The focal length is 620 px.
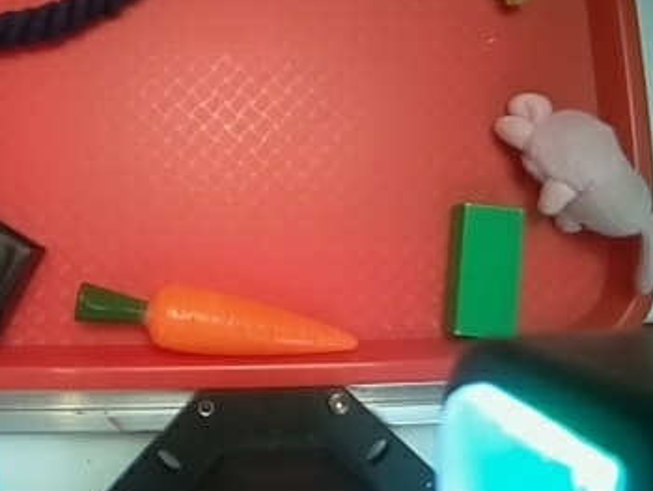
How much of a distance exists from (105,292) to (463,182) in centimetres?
16.9

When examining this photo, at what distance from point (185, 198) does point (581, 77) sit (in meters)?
0.196

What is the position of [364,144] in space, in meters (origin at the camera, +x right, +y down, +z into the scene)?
(0.018, -0.046, 0.286)

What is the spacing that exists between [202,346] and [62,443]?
0.256 ft

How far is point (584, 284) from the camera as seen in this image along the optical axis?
29.5 centimetres

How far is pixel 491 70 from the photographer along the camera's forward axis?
11.75 inches

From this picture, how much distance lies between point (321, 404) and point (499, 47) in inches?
7.24

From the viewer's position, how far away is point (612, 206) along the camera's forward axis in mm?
270

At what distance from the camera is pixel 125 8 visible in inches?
10.41

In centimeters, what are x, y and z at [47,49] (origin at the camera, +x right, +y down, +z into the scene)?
(-12.4, -8.8, 25.7)

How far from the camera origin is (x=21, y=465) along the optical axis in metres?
0.257

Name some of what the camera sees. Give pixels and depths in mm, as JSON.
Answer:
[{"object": "carrot", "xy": [228, 316], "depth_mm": 261}]

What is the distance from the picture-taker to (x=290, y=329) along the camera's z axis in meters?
0.269

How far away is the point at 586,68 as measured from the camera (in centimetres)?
30.7

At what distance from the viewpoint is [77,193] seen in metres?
0.260
